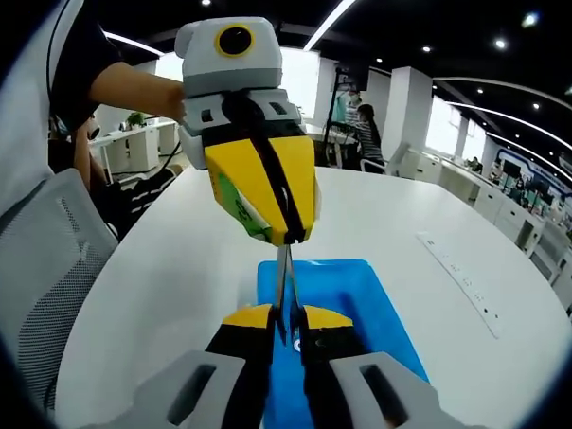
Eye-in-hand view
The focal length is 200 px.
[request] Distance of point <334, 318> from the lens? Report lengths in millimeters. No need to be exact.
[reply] 88 mm
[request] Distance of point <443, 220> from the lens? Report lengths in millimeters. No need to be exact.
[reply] 462 mm
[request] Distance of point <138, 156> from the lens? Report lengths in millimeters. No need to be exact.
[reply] 2498 mm
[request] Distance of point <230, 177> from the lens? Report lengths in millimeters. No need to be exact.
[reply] 68 mm
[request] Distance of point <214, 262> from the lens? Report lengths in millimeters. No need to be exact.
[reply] 254 mm
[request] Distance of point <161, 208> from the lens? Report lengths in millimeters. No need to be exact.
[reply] 358 mm
